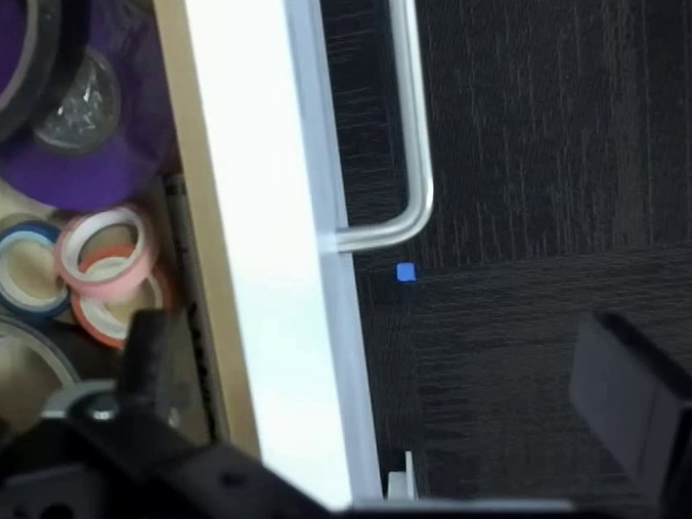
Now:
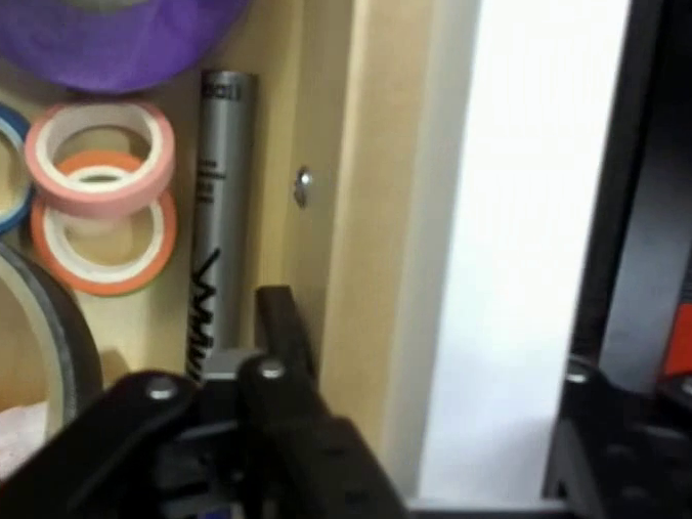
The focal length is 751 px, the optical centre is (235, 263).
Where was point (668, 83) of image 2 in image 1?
out of view
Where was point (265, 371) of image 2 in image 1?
on the gripper
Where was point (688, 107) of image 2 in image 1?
out of view
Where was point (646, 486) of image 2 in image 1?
on the gripper
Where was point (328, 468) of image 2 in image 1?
on the gripper
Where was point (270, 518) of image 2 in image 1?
on the gripper
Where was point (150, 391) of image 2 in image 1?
on the gripper
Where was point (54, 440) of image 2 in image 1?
on the gripper
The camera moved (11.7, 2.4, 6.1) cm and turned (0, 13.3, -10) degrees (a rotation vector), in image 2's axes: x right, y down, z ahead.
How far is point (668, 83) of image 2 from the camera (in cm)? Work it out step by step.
Same point in image 1: out of view, so can't triangulate
Depth: about 81.7 cm
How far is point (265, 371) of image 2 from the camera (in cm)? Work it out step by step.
Same point in image 1: it moves with the camera, so can't triangulate
Depth: about 12.7 cm
